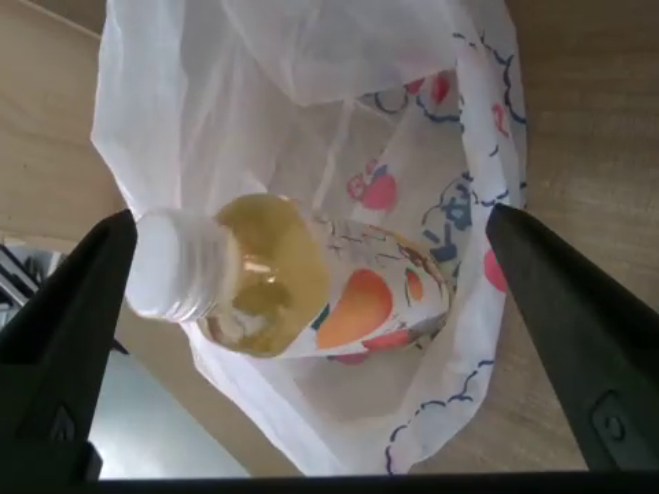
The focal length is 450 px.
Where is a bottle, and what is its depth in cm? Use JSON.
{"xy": [298, 283], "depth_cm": 16.5}
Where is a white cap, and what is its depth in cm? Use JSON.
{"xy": [183, 247], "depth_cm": 14.5}
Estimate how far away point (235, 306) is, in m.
0.161
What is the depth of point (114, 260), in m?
0.107
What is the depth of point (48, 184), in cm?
54.5
